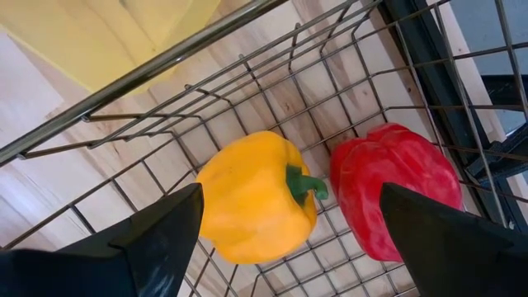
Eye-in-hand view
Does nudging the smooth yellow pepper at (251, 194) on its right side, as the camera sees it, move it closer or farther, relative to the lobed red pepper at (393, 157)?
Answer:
Farther
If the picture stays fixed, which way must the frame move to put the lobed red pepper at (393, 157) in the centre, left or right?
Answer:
Right
